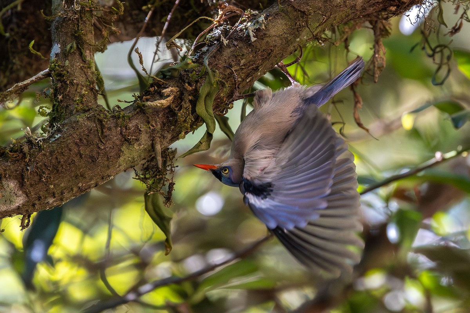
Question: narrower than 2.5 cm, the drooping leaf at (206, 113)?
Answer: yes

